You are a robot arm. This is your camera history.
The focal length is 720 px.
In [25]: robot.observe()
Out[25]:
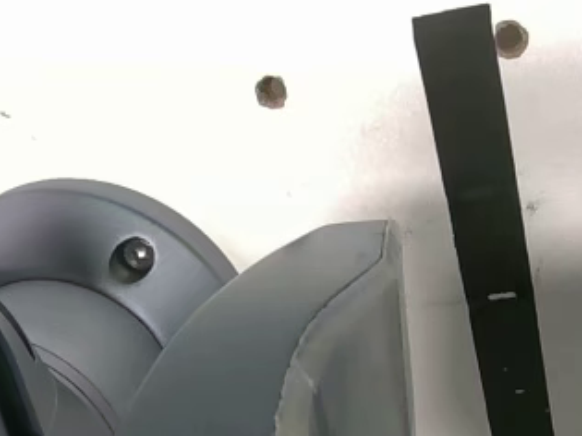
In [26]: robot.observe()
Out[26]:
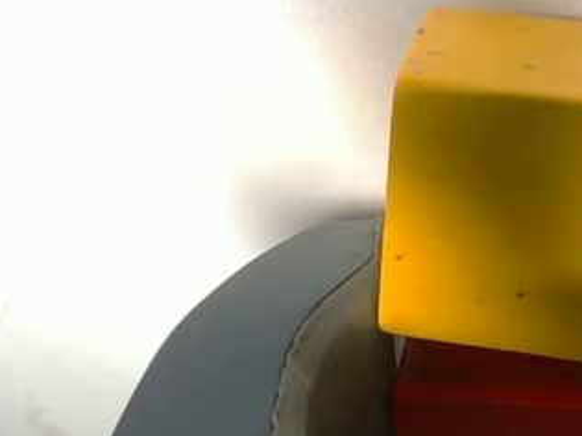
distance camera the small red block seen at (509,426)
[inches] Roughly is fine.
4 inches
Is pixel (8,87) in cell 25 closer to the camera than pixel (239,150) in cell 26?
no
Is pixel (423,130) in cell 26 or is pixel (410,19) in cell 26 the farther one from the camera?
pixel (410,19) in cell 26
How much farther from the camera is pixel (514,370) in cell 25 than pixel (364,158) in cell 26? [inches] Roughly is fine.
3 inches
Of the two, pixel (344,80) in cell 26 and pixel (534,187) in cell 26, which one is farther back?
pixel (344,80) in cell 26
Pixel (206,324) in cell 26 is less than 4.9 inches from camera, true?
yes
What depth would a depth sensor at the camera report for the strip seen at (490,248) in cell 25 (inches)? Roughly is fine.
8 inches
